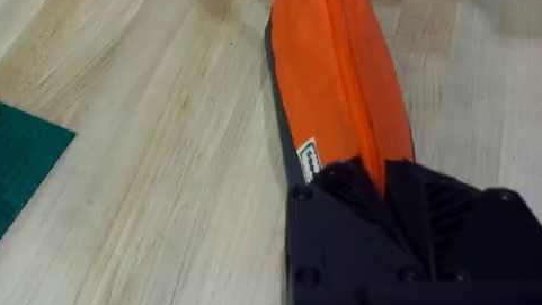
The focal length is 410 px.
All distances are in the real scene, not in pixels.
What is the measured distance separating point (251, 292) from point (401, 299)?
186 millimetres

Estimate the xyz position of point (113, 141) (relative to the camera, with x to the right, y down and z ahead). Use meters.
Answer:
(-0.120, -0.009, 0.315)

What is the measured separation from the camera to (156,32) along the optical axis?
1.180ft

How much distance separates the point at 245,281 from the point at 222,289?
1.5 centimetres

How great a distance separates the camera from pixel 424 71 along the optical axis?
0.324 metres

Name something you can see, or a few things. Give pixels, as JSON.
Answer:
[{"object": "bag", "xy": [341, 78]}]

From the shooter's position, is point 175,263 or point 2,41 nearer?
point 175,263

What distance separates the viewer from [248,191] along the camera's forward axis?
291mm

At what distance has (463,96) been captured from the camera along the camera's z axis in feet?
1.025

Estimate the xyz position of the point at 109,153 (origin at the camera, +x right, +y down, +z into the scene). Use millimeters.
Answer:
(-121, 1, 311)

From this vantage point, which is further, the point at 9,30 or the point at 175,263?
the point at 9,30

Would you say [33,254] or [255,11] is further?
[255,11]

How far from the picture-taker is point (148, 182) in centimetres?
29.9

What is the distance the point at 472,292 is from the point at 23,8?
1.426 ft

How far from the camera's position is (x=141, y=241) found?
281 millimetres

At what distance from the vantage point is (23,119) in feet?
1.071

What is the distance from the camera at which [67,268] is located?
0.907ft

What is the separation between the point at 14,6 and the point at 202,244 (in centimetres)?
29.8
